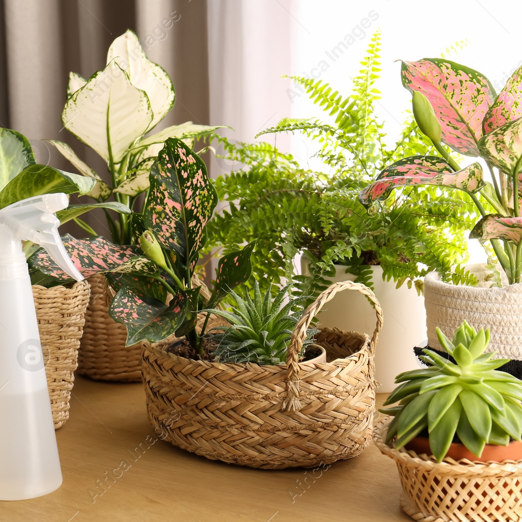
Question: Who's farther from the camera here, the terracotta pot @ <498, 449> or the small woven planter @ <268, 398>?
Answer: the small woven planter

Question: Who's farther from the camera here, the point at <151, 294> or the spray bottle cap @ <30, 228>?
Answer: the point at <151, 294>

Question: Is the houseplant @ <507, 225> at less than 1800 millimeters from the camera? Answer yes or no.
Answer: yes

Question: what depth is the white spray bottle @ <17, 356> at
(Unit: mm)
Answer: 778 millimeters

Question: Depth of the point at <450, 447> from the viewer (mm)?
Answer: 699 millimeters

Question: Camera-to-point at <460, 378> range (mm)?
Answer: 711 millimeters

